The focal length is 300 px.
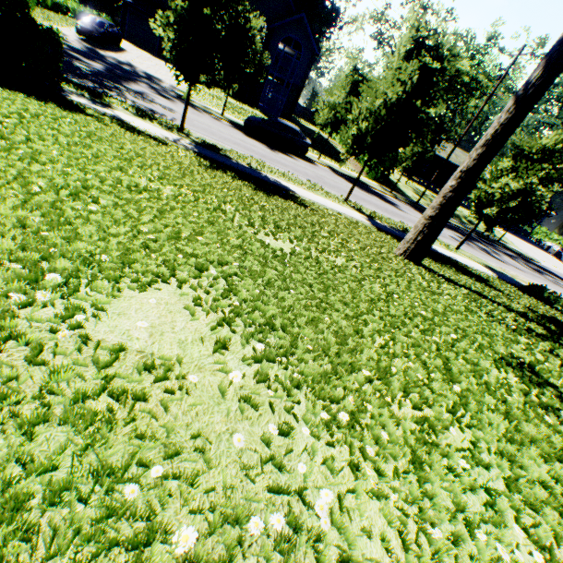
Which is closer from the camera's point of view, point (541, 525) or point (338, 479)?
point (338, 479)

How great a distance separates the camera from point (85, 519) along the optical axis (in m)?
1.21

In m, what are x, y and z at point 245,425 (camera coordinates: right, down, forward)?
(-0.23, 0.91, 1.88)

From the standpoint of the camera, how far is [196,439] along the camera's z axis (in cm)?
168

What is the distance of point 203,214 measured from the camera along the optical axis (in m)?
4.84

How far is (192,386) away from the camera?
1966mm

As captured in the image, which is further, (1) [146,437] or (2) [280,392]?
(2) [280,392]

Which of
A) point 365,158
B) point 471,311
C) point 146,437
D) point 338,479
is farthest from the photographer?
point 365,158

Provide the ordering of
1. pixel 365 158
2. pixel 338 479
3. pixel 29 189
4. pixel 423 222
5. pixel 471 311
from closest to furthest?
pixel 338 479
pixel 29 189
pixel 471 311
pixel 423 222
pixel 365 158

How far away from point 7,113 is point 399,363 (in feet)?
25.5

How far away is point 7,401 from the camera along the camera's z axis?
140 cm

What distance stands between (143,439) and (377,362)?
7.55 ft

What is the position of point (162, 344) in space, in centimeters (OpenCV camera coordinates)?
(-87, 47, 217)

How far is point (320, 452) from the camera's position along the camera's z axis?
193 centimetres

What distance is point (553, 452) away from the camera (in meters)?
2.91

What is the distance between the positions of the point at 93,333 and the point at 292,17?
3509 centimetres

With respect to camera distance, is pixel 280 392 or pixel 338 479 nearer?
pixel 338 479

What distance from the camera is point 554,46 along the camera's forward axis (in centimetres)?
648

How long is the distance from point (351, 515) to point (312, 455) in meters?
0.36

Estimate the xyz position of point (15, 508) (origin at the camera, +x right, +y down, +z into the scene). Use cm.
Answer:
(-104, 88, 114)

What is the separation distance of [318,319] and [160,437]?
6.81ft

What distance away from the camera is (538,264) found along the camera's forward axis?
94.1 ft

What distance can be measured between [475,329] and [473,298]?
311cm
